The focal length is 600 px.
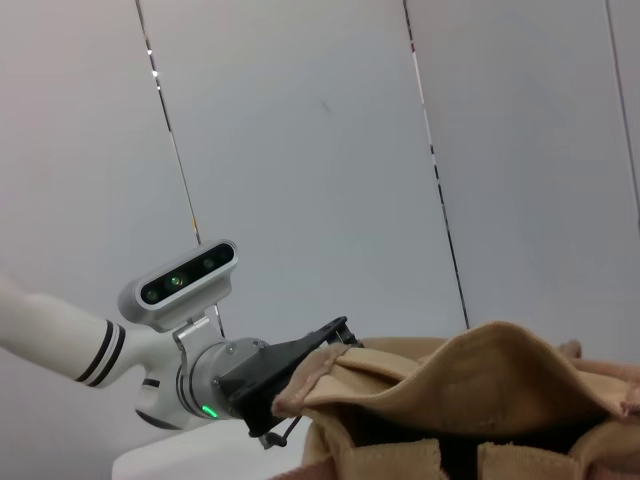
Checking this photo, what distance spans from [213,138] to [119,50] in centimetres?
16.2

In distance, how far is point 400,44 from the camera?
918mm

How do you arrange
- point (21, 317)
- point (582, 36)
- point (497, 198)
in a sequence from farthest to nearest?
point (497, 198) > point (582, 36) > point (21, 317)

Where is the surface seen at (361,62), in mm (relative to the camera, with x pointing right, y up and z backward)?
(52, 266, -903)

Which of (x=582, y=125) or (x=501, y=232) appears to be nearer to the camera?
(x=582, y=125)

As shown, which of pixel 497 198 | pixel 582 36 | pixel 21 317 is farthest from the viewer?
pixel 497 198

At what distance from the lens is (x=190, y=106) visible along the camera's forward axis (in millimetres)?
833

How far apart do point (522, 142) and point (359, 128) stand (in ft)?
0.795

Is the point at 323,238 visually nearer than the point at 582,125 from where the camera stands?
No

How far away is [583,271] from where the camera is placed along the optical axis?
0.756m

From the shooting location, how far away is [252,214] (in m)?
0.873

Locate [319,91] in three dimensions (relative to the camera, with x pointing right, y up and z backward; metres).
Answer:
(-0.011, 0.220, -0.888)

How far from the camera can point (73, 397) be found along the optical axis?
823mm

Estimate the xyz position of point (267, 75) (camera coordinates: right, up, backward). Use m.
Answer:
(-0.084, 0.236, -0.863)

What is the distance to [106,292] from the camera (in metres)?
0.820

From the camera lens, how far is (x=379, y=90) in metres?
0.916

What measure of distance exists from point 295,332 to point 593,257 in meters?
0.425

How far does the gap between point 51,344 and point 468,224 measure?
0.640 meters

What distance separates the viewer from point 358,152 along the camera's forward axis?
91.6 centimetres

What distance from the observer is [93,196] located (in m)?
0.804

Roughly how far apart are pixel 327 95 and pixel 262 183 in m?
0.163

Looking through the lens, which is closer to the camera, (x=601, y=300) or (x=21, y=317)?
(x=21, y=317)

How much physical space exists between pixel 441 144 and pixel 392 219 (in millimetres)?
137
